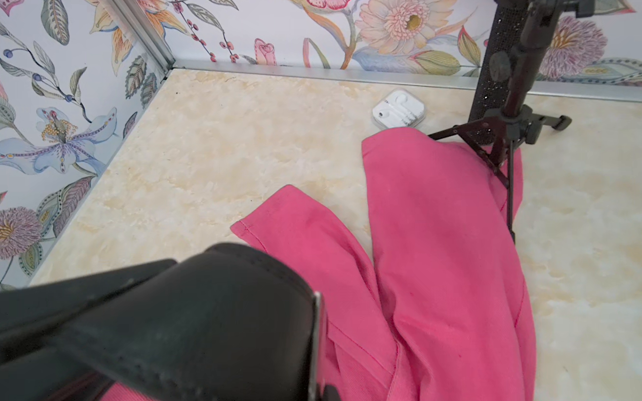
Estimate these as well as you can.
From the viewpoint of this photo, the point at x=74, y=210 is 641 mm away.
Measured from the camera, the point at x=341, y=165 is 469 mm away.
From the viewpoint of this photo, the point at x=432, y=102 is 484 mm away.
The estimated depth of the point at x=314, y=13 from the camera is 521 mm.
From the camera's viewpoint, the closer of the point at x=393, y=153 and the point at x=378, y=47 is the point at x=393, y=153.
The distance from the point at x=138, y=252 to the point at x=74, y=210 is 278 mm.
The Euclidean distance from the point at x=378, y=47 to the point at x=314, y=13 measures 109 mm.
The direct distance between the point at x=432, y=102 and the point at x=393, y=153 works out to 118 mm.
